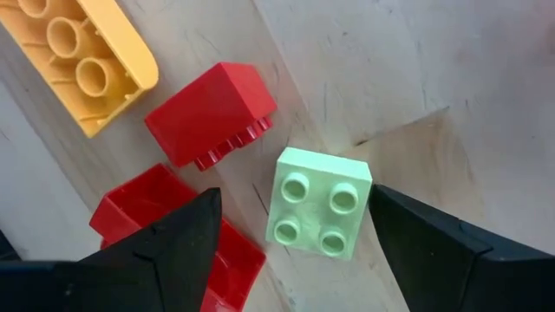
For the pale green brick seen at (316,213) to get to the red bricks seen at (212,114), it must be dragged across the image to the left.
For the red bricks seen at (212,114) versus the pale green brick seen at (316,213) in the camera frame, the vertical direction is up.
